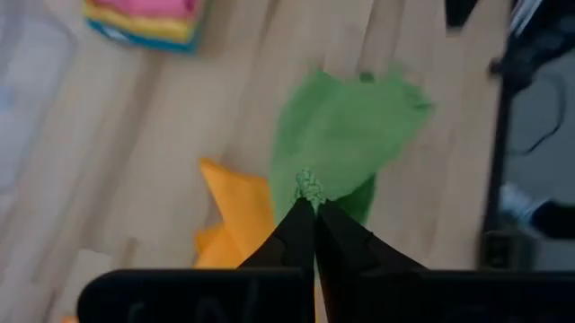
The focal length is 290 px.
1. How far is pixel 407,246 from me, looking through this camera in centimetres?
35.7
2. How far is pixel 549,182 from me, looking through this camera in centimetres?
37.9
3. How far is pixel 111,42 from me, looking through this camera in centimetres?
38.3
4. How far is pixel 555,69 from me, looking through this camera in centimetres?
40.5
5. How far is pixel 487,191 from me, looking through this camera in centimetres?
37.4
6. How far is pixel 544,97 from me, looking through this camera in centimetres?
39.9
